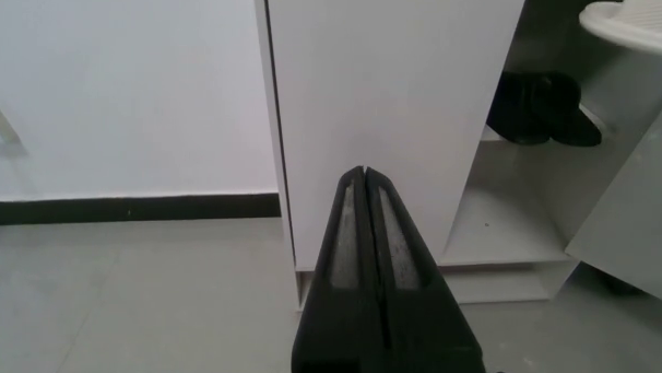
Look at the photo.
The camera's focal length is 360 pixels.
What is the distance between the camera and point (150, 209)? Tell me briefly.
The depth of point (150, 209) is 88.7 cm.
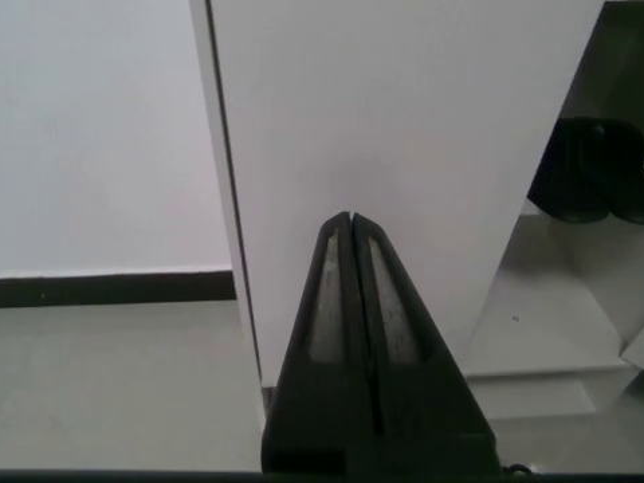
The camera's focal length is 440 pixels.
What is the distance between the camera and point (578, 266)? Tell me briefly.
The depth of point (578, 266) is 72.2 cm.
